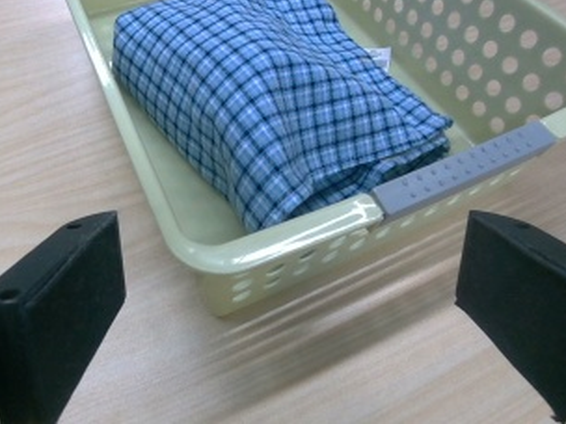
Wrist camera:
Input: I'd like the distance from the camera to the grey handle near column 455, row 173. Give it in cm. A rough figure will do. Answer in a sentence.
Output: The range from the camera to the grey handle near column 455, row 173 is 14cm.
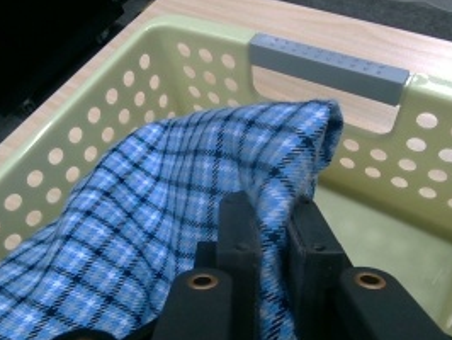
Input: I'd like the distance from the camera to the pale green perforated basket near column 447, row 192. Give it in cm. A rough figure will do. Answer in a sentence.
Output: The range from the camera to the pale green perforated basket near column 447, row 192 is 19cm.
